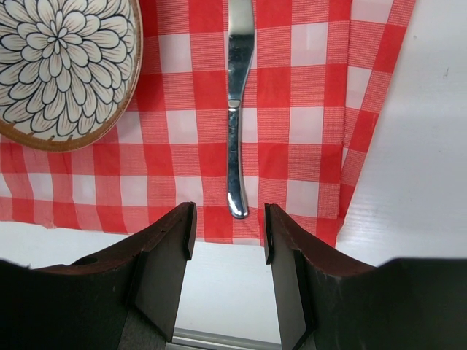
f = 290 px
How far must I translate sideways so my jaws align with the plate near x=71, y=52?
left: 15.2 cm
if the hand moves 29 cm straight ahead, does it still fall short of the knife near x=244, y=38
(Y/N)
N
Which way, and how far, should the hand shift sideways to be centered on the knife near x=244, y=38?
right: 0.8 cm
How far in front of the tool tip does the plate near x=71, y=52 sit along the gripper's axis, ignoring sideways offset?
17.4 cm
